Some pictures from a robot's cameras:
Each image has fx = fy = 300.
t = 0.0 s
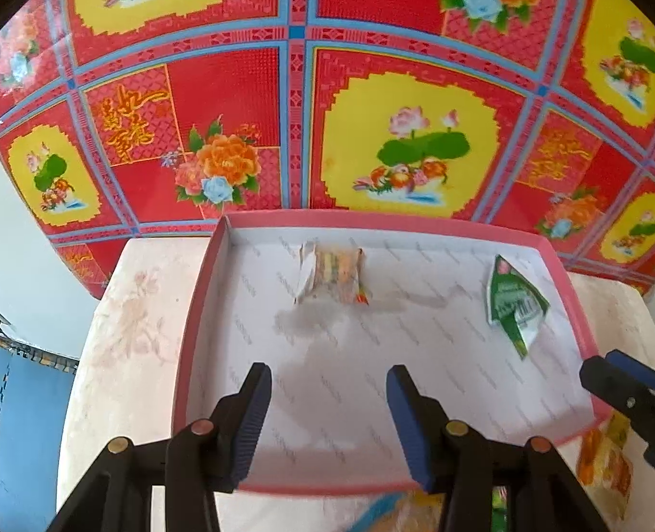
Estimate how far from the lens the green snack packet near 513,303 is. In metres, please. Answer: 0.174 metres
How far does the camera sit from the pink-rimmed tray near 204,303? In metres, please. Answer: 0.167 metres
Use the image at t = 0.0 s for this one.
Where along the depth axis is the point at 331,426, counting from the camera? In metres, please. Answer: 0.144 metres
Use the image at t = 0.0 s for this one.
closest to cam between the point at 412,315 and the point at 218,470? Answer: the point at 218,470
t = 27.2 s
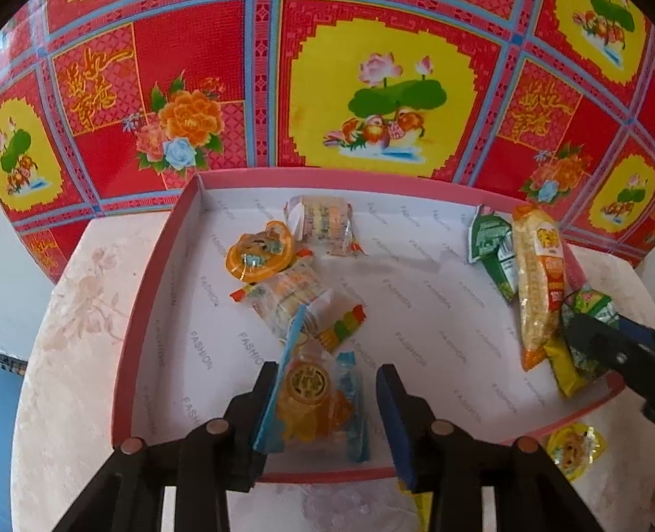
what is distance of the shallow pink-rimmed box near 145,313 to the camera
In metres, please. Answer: 0.119 metres
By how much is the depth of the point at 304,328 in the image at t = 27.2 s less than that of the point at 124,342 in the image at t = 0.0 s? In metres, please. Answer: 0.034 metres
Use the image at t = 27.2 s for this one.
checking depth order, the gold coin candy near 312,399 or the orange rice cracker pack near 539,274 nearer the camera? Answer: the gold coin candy
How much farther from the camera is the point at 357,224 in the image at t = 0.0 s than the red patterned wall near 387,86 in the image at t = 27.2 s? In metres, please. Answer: 0.066 metres
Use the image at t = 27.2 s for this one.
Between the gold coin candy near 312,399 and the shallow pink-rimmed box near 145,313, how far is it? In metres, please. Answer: 0.088 metres
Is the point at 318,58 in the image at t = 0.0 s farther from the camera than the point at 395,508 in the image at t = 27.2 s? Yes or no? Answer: yes
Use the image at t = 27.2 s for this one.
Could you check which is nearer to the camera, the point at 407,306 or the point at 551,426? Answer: the point at 551,426
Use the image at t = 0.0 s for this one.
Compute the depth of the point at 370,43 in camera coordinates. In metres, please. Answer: 0.120 metres
